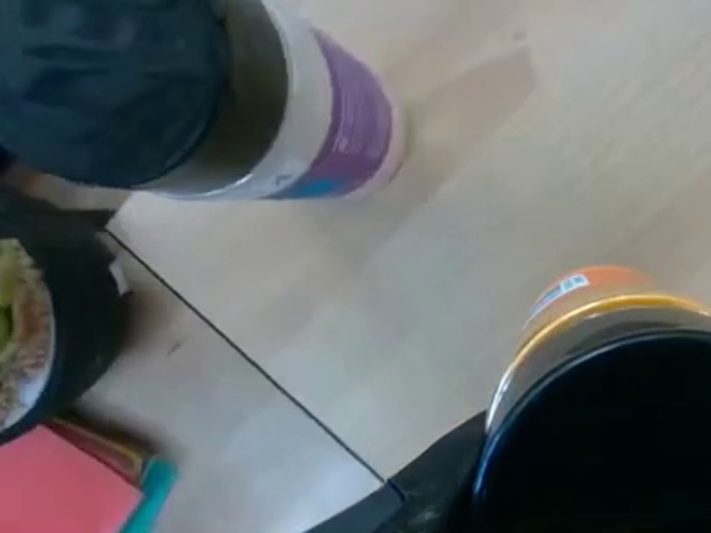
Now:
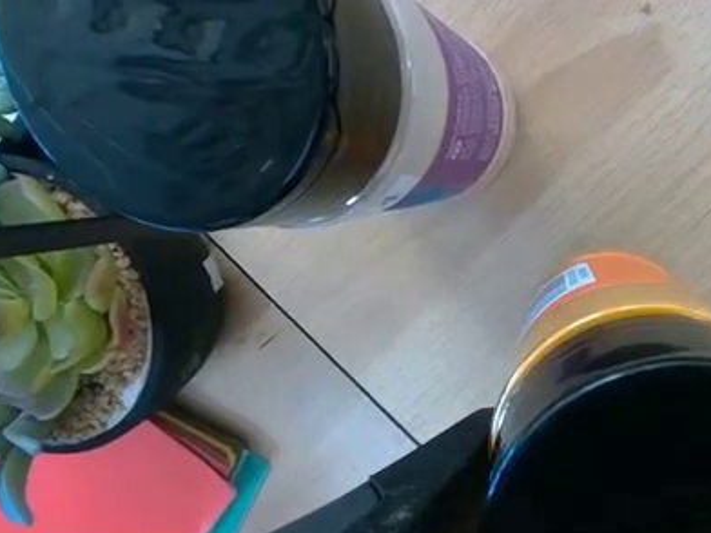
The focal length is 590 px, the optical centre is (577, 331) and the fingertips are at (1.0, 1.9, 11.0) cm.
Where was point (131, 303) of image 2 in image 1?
[34, 300]
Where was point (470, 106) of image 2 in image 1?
[356, 108]
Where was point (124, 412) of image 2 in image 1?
[24, 410]
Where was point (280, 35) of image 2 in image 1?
[179, 31]
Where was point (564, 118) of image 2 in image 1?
[450, 127]
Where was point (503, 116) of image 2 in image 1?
[392, 124]
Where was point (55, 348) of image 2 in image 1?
out of view
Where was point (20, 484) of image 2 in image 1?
out of view
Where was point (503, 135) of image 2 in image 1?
[393, 140]
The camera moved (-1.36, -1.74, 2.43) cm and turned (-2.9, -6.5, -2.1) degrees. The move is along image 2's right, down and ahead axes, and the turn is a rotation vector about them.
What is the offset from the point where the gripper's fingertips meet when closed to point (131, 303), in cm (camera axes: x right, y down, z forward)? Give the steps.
Same point in image 1: (34, 300)
Lens distortion: small
Corrected for the turn = (34, 300) rotated by (2.9, 6.5, 2.1) degrees = (146, 257)
Shift in y = 257 - 303 = -46 px
Pixels from centre = 257 - 331 = -74 px
Depth = (focal length * move down - pixels from centre * move ahead) / shift = (590 * (-1.74) - (-74) * 2.43) / (-46) = (-1026.6 - (-179.82)) / (-46) = -846.78 / (-46) = 18.4 cm
Right of the camera ≈ -14.1 cm
Down from the camera ≈ -0.9 cm
Offset = (right, down, depth) - fingertips = (-14.1, -0.9, 18.4) - (1.0, 1.9, 11.0) = (-15.1, -2.8, 7.4) cm
Between the fingers? no
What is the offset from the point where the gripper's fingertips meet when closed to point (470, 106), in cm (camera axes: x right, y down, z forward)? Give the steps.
Same point in image 1: (356, 108)
Lens distortion: small
Corrected for the turn = (356, 108) rotated by (2.9, 6.5, 2.1) degrees = (434, 75)
Shift in x = 434 - 470 = -36 px
Pixels from centre = 434 - 577 = -143 px
Depth = (focal length * move right - pixels from centre * move ahead) / shift = (590 * (-1.36) - (-143) * 2.43) / (-36) = (-802.4 - (-347.49)) / (-36) = -454.91 / (-36) = 12.6 cm
Right of the camera = (x - centre x) * depth / focal length = (470 - 577) * 12.6 / 590 = -2.3 cm
Down from the camera = (y - centre y) * depth / focal length = (106 - 331) * 12.6 / 590 = -4.8 cm
Offset = (right, down, depth) - fingertips = (-2.3, -4.8, 12.6) - (1.0, 1.9, 11.0) = (-3.3, -6.7, 1.6) cm
Between the fingers? no
